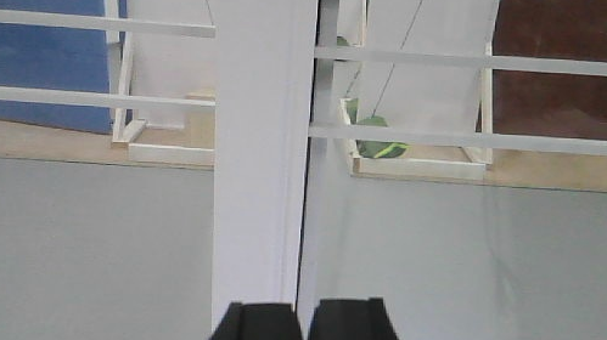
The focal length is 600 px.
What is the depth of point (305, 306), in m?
0.571
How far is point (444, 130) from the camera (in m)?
0.503
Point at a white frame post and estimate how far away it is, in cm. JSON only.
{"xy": [256, 131], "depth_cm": 48.8}
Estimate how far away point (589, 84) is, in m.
0.485
